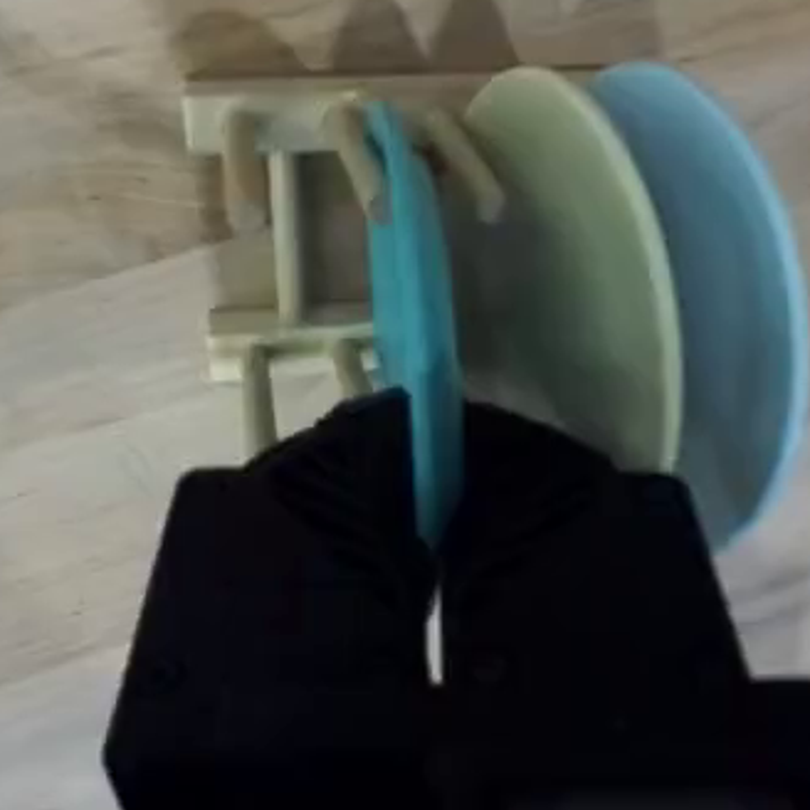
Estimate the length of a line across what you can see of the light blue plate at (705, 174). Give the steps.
True size ≈ 8.8 cm
Opposite edges: (670, 69), (769, 502)
Apparent size = √((769 − 670)² + (502 − 69)²) = 444 px
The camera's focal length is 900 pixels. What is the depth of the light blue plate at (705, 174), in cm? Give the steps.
Distance from the camera = focal length × true size ÷ apparent size = 900 × 8.8 ÷ 444 = 17.8 cm
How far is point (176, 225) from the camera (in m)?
0.248
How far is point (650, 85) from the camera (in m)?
0.190
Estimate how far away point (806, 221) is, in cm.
28.9
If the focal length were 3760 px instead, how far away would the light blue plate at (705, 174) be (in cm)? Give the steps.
Distance from the camera = focal length × true size ÷ apparent size = 3760 × 8.8 ÷ 444 = 74.5 cm
